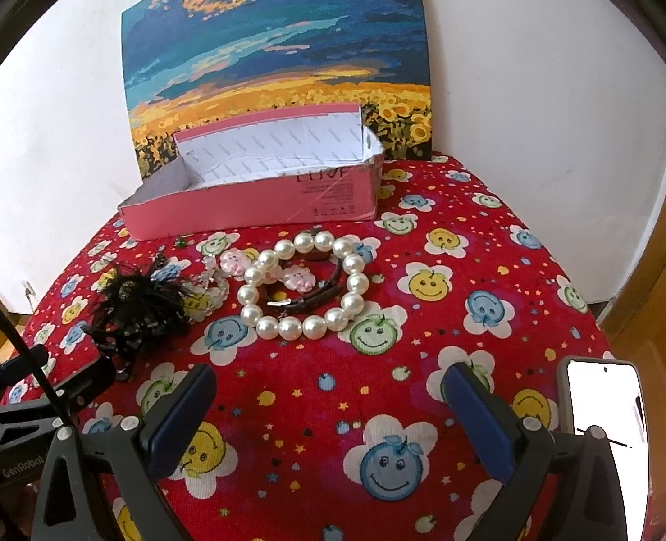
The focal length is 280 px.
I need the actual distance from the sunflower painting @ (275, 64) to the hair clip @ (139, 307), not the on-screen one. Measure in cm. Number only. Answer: 36.0
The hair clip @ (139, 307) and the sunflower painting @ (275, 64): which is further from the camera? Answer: sunflower painting
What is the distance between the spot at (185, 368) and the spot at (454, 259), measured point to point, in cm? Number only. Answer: 19.4
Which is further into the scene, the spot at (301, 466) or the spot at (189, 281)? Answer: spot at (189, 281)
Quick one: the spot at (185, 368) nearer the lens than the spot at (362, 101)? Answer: Yes.
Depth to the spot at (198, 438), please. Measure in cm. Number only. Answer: 10.2
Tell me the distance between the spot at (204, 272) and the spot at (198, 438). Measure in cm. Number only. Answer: 12.9
